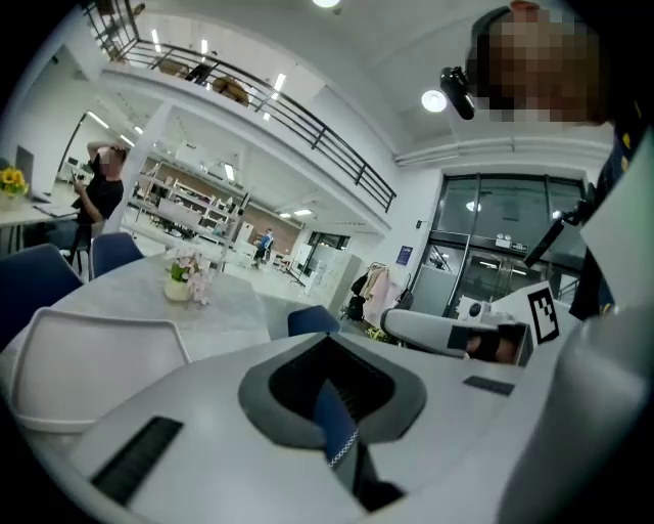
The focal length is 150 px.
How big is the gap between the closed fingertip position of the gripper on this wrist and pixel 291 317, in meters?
0.96

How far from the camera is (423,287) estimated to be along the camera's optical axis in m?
3.18

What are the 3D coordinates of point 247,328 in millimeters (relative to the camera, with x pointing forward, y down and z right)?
(539, 268, -304)

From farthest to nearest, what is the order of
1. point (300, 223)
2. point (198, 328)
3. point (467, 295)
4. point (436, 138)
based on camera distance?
point (300, 223), point (436, 138), point (467, 295), point (198, 328)

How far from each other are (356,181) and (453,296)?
3307mm

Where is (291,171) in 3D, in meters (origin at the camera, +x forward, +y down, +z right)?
(2.673, -1.672, -0.642)

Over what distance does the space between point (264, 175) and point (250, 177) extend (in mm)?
646

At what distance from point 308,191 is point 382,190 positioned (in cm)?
200.0

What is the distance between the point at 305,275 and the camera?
5802 mm

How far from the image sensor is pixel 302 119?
2.39 meters

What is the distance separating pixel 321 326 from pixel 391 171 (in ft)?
15.59

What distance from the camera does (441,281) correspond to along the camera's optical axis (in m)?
2.91

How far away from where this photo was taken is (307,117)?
95.74 inches

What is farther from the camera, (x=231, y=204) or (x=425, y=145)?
(x=425, y=145)

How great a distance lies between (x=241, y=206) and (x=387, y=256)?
3365 mm

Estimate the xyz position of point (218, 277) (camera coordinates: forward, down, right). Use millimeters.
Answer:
(843, 114, -664)

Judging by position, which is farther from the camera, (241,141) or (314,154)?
(314,154)

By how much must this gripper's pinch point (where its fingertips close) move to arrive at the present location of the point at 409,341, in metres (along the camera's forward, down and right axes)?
(-0.001, 0.014, 0.061)

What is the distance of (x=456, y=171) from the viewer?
115.72 inches

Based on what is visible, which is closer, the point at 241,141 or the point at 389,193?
the point at 241,141

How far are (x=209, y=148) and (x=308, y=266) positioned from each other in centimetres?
481.7

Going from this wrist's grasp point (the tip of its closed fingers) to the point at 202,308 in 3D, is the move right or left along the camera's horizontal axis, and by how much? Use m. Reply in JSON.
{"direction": "left", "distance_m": 0.487}

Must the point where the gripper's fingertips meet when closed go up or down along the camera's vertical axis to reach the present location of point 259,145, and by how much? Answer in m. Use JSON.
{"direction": "up", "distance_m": 1.889}

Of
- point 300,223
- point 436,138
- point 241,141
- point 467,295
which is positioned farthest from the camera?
point 300,223

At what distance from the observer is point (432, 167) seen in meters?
3.39

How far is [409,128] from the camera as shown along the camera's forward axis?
10.597 feet

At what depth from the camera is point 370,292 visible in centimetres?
310.7
